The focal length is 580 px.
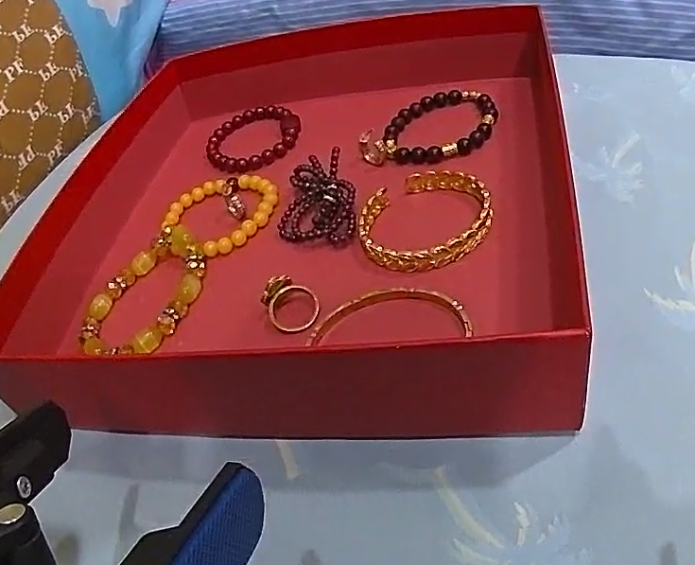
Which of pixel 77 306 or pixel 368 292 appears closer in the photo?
pixel 368 292

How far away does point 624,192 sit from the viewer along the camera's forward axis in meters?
0.236

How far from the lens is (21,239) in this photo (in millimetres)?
351

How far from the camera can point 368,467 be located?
0.594 feet

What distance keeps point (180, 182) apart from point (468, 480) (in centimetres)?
24.6

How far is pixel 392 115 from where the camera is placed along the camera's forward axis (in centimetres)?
32.6

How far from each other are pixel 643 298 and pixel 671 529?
8.9cm

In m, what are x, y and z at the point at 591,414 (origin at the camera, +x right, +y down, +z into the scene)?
(0.076, 0.042, 0.171)

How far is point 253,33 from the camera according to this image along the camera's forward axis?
47.9cm

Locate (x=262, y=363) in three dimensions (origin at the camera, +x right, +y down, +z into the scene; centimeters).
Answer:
(-2.4, 2.2, 16.1)

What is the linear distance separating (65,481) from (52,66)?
32.6 centimetres

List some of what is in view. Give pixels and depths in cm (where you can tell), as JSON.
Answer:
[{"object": "shallow red box", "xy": [327, 395], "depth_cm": 16.9}, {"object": "gold ring", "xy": [289, 305]}]

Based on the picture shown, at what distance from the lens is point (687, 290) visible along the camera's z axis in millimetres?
191

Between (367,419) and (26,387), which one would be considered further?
(26,387)

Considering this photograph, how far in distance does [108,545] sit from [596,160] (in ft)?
0.875

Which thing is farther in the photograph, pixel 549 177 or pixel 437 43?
pixel 437 43

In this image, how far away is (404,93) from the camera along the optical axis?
341 millimetres

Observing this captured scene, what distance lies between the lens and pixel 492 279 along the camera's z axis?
220 mm
